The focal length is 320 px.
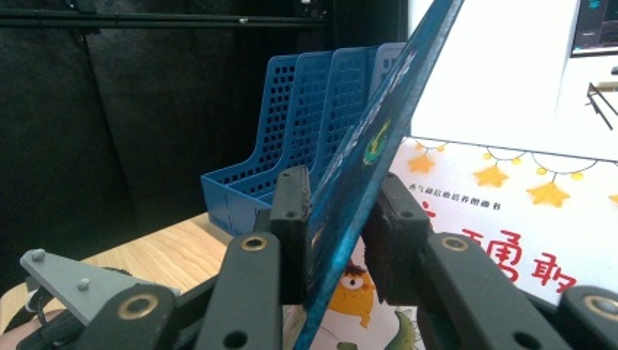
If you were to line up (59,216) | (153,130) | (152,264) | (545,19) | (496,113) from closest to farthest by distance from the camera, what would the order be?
(152,264)
(59,216)
(153,130)
(545,19)
(496,113)

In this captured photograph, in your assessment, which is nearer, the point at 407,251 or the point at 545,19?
the point at 407,251

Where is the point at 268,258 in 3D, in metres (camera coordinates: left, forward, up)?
(0.008, 0.068, -0.018)

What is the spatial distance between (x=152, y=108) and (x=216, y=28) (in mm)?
395

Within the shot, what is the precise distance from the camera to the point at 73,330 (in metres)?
0.180

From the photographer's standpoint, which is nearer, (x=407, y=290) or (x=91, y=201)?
(x=407, y=290)

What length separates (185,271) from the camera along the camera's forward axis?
444 mm

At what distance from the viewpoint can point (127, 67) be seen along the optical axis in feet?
3.517

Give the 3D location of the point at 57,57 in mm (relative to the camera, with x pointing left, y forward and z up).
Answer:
(751, 942, 355)

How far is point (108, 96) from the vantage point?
1.049 m

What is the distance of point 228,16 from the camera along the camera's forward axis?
47.55 inches

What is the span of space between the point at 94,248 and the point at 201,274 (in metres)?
0.913

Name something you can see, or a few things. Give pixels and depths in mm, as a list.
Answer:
- rack (306, 131): 583 mm

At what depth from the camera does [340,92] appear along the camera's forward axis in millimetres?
512

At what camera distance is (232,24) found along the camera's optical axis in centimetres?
122.4

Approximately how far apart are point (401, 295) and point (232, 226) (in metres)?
0.462

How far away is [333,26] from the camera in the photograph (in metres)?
1.537

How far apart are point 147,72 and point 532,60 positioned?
162.4 cm
